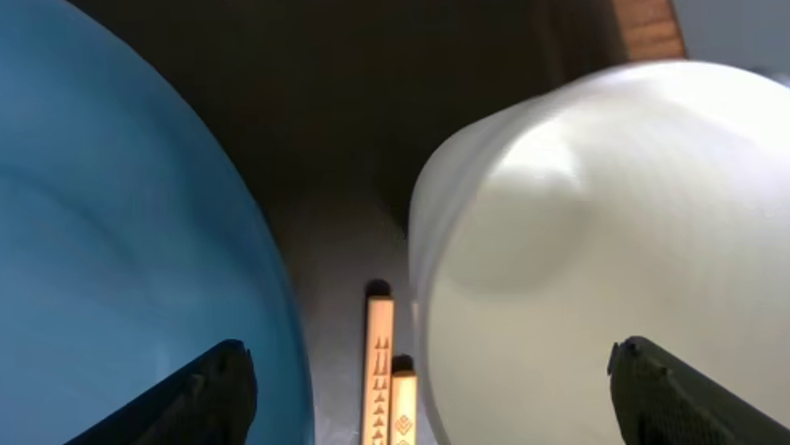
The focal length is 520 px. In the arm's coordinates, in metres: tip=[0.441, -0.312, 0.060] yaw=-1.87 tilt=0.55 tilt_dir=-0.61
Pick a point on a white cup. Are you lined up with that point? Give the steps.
White cup: pixel (749, 222)
Where the gripper would land: (390, 313)
Offset right in the picture: about 0.065 m
Offset up in the picture: about 0.026 m
Picture right, in the arm's axes = (cos(yaw), sin(yaw)) = (cos(-1.87), sin(-1.87)) = (-0.295, -0.956)
Picture up, in the arm's axes = (-sin(yaw), cos(yaw)) = (0.956, -0.295)
Move = offset right * picture right + offset up * picture up = 0.065 * (-0.295, -0.956) + 0.026 * (0.956, -0.295) = (0.006, -0.070) m
Target = tip + move = (0.441, -0.312) + (0.006, -0.070) = (0.447, -0.382) m
Distance to move = sqrt(0.006^2 + (-0.070)^2) = 0.070 m
Lined up (within 0.02 m)? 0.070 >= 0.02, so no
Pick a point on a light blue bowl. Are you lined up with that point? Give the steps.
Light blue bowl: pixel (95, 256)
Where the gripper would land: (390, 313)
Offset right in the picture: about -0.079 m
Offset up in the picture: about 0.016 m
Picture right, in the arm's axes = (cos(yaw), sin(yaw)) = (cos(-1.87), sin(-1.87)) = (-0.295, -0.956)
Picture up, in the arm's axes = (-sin(yaw), cos(yaw)) = (0.956, -0.295)
Move = offset right * picture right + offset up * picture up = -0.079 * (-0.295, -0.956) + 0.016 * (0.956, -0.295) = (0.039, 0.071) m
Target = tip + move = (0.441, -0.312) + (0.039, 0.071) = (0.480, -0.241) m
Distance to move = sqrt(0.039^2 + 0.071^2) = 0.081 m
Lined up (within 0.02 m)? 0.081 >= 0.02, so no
